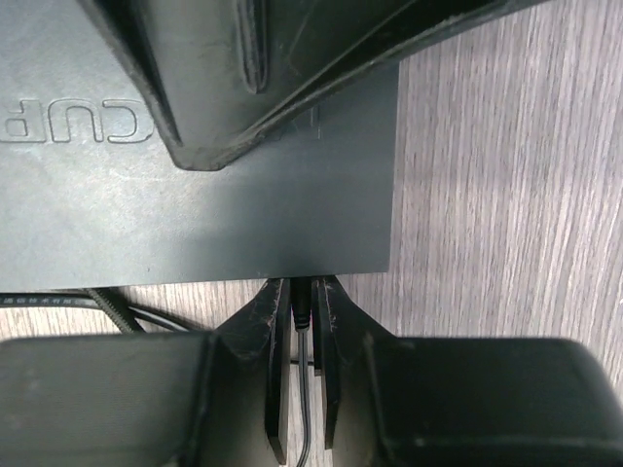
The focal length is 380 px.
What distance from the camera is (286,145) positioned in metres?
0.112

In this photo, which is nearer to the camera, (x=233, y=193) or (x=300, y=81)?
(x=300, y=81)

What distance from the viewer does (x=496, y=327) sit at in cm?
16.9

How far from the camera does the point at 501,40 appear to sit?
0.137 meters

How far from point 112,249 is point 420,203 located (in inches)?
4.32

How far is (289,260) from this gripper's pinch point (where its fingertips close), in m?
0.029

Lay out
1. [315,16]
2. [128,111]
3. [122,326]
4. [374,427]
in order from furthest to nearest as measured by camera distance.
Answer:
[122,326], [128,111], [315,16], [374,427]

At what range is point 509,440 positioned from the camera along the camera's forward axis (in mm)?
29

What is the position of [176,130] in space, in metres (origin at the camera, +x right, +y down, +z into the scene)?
(-0.032, -0.024, 0.088)

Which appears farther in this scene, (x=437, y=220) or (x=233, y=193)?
(x=437, y=220)

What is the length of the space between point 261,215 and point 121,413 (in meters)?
0.089

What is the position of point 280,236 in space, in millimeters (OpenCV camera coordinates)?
(-10, 1, 119)

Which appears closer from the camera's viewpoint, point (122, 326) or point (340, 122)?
point (340, 122)

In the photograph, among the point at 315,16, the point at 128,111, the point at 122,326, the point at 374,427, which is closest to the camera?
the point at 374,427

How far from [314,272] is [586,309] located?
5.28 inches

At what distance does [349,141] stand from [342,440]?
0.261 feet

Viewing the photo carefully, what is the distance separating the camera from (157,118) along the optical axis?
8.4 cm

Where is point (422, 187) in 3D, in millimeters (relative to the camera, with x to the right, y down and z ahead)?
(43, -18, 148)

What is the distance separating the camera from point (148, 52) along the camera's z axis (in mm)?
70

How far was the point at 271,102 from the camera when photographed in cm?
8.1

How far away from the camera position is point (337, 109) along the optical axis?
11.1cm

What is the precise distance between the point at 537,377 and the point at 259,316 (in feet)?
0.231

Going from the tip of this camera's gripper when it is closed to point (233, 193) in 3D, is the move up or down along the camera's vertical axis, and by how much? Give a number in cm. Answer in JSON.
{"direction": "up", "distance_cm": 3.0}

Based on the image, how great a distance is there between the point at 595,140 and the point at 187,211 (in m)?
0.157

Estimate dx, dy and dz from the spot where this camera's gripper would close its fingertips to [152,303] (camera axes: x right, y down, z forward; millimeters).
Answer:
(-61, 10, 0)

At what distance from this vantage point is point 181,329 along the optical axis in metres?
0.148

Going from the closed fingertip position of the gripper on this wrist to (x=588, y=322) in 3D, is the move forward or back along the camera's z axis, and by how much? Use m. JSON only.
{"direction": "forward", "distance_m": 0.024}
